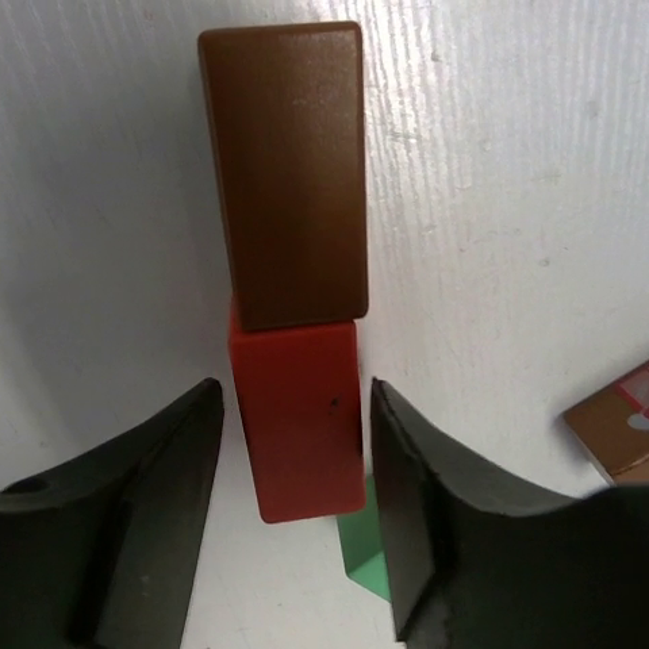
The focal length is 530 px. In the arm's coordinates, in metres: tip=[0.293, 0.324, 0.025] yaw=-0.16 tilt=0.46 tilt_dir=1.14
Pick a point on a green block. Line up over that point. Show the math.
Green block: at (358, 527)
Going straight down, the gripper lands at: (295, 391)
Offset right in the image ~ 0.019 m
Offset up in the image ~ -0.051 m
Image right, in the arm's axes = (cos(yaw), sin(yaw)) = (cos(-0.16), sin(-0.16)) = (0.987, -0.159)
Image up, in the arm's axes = (-sin(yaw), cos(yaw)) = (0.159, 0.987)
Move = offset right * image right + offset up * image up = 0.019 * (0.987, -0.159) + (-0.051) * (0.159, 0.987) = (0.011, -0.053) m
New position = tip + move = (0.293, 0.324) + (0.011, -0.053) = (0.304, 0.271) m
Distance to move = sqrt(0.011**2 + (-0.053)**2) = 0.054 m
Lined up to begin with (within 0.02 m)? 0.054 >= 0.02, so no
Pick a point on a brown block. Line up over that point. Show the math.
Brown block: at (283, 87)
Going straight down, the gripper lands at: (295, 391)
Offset right in the image ~ -0.003 m
Offset up in the image ~ 0.077 m
Image right, in the arm's axes = (cos(yaw), sin(yaw)) = (cos(-0.16), sin(-0.16)) = (0.987, -0.159)
Image up, in the arm's axes = (-sin(yaw), cos(yaw)) = (0.159, 0.987)
Move = offset right * image right + offset up * image up = -0.003 * (0.987, -0.159) + 0.077 * (0.159, 0.987) = (0.009, 0.076) m
New position = tip + move = (0.293, 0.324) + (0.009, 0.076) = (0.302, 0.400) m
Distance to move = sqrt(0.009**2 + 0.076**2) = 0.077 m
Lined up to begin with (within 0.02 m)? 0.077 >= 0.02, so no
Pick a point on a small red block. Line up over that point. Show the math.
Small red block: at (295, 375)
Going straight down, the gripper lands at: (295, 391)
Offset right in the image ~ -0.002 m
Offset up in the image ~ 0.017 m
Image right, in the arm's axes = (cos(yaw), sin(yaw)) = (cos(-0.16), sin(-0.16)) = (0.987, -0.159)
Image up, in the arm's axes = (-sin(yaw), cos(yaw)) = (0.159, 0.987)
Move = offset right * image right + offset up * image up = -0.002 * (0.987, -0.159) + 0.017 * (0.159, 0.987) = (0.001, 0.017) m
New position = tip + move = (0.293, 0.324) + (0.001, 0.017) = (0.294, 0.341) m
Distance to move = sqrt(0.001**2 + 0.017**2) = 0.017 m
Lined up to begin with (within 0.02 m)? 0.017 < 0.02, so yes
